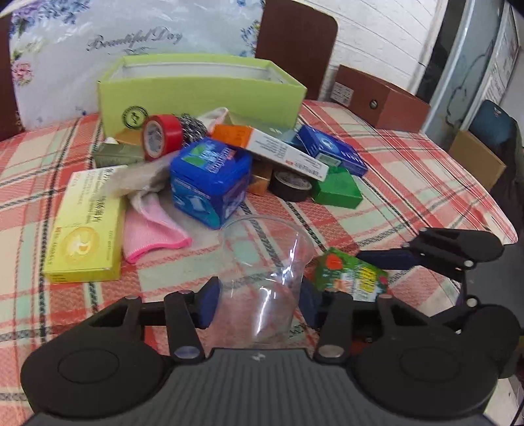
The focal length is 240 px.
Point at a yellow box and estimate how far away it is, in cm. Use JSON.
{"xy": [85, 226], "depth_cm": 16.4}
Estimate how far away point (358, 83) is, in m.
0.507
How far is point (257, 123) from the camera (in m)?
0.285
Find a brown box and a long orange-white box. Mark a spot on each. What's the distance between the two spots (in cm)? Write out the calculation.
Brown box: pixel (380, 102), depth ≈ 47.1 cm
Long orange-white box: pixel (272, 147), depth ≈ 20.9 cm
Gap across the image ≈ 35.0 cm
Depth gap = 47.1 - 20.9 = 26.2 cm
Total distance = √(gap across the image² + depth gap²) = √(35.0² + 26.2²) = 43.7 cm
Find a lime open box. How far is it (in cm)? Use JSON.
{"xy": [200, 95], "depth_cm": 27.0}
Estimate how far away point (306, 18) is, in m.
0.392
